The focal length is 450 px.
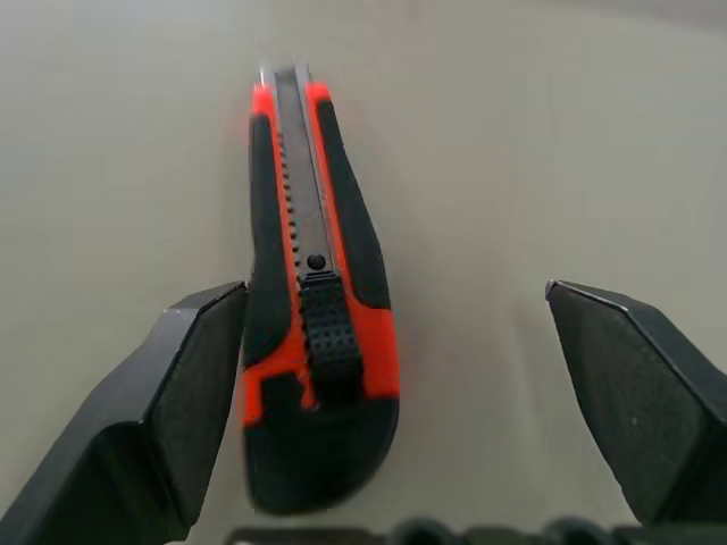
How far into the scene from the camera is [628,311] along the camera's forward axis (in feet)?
0.247

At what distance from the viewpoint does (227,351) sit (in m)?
0.088

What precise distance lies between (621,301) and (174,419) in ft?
0.250

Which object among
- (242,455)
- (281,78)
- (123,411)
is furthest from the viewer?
(281,78)

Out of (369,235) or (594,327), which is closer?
(594,327)

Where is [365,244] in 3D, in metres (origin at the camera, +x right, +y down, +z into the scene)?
(0.000, -0.007, 0.114)

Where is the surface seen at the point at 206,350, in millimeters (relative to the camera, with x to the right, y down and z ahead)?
(-27, 13, 76)

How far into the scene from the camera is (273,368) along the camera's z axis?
96mm

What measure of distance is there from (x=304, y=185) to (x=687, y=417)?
9.7 centimetres

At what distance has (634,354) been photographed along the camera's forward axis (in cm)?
7.2

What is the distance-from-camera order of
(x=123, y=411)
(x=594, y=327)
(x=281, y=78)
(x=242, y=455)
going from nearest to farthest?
(x=123, y=411), (x=594, y=327), (x=242, y=455), (x=281, y=78)

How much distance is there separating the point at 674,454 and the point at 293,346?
0.228 feet

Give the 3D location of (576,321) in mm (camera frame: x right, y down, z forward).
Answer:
(44, 10, 92)

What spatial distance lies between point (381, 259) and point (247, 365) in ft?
0.136

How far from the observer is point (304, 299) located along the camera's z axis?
10.2cm

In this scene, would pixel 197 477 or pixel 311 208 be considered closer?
pixel 197 477

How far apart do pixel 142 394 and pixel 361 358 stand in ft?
0.154

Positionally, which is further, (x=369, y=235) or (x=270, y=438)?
(x=369, y=235)

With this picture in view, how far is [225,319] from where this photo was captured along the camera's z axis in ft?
0.285

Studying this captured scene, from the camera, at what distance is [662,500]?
6.5 cm

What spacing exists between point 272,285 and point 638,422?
0.251ft

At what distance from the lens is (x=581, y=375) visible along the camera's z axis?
0.089 m

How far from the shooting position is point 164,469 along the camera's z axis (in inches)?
2.45
